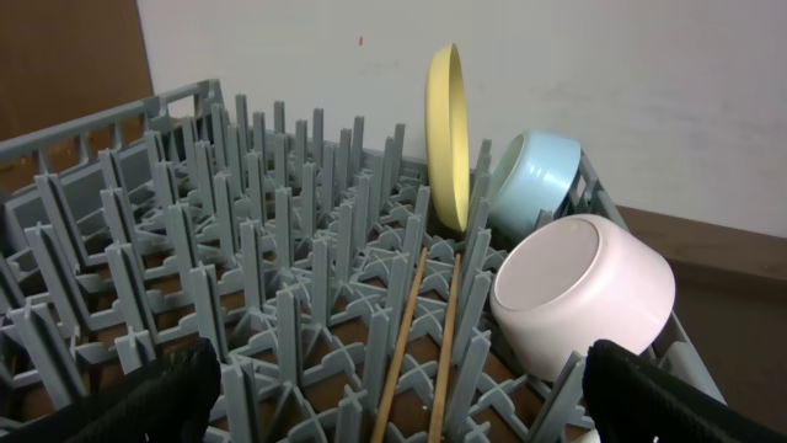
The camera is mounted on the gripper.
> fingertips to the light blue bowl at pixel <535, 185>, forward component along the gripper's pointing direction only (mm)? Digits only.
264
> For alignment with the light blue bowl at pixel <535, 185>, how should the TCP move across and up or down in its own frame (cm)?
right 12.4 / down 5.5
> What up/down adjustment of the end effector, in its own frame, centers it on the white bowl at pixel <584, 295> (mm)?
down 62
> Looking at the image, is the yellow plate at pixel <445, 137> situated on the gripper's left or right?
right
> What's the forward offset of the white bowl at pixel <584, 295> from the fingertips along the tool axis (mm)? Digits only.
111
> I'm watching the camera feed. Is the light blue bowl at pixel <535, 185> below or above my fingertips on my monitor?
above
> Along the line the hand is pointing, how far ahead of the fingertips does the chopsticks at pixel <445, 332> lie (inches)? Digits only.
6.4
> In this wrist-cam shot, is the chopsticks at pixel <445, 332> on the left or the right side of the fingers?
right
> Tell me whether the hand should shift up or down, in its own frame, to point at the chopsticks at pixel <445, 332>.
down
